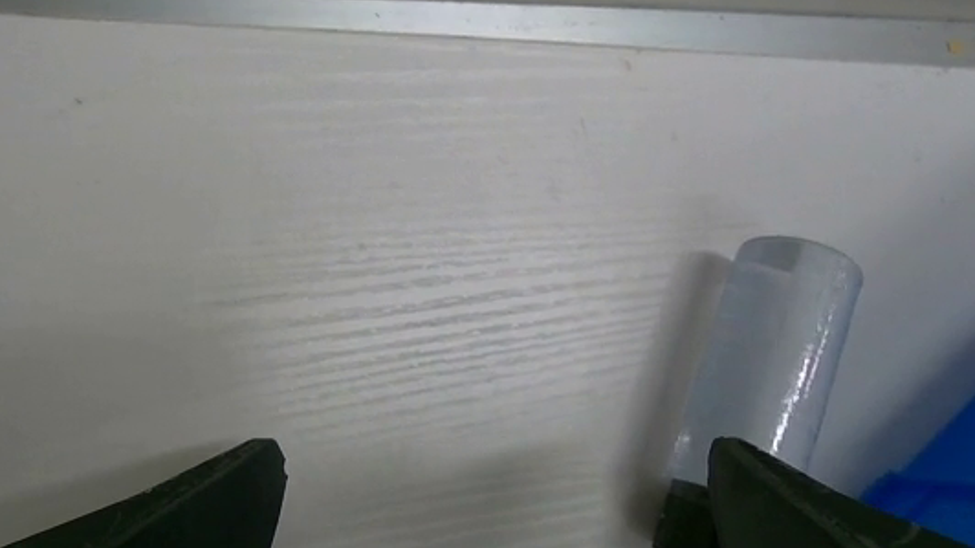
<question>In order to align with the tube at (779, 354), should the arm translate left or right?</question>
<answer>Right.</answer>
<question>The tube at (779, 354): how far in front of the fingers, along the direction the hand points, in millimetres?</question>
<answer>33 millimetres.</answer>
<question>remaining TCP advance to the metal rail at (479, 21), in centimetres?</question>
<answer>11.0 centimetres.</answer>
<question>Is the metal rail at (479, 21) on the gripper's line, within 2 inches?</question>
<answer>Yep.</answer>
